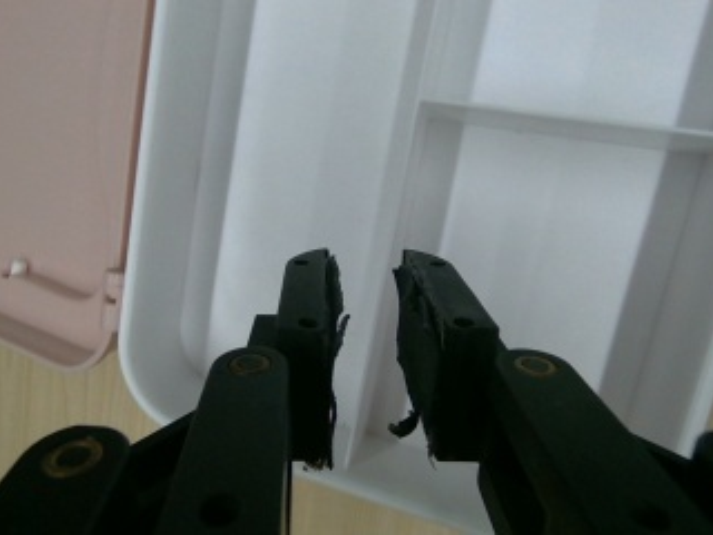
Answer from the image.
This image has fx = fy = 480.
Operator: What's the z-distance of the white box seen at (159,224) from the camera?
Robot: 15.2cm
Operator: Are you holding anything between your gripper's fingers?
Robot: No, nothing is held.
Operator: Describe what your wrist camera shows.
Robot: Two black gripper fingers with worn, ragged inner surfaces hover over an empty white box with divided compartments and a pink lid, resting on a light wood-look surface.
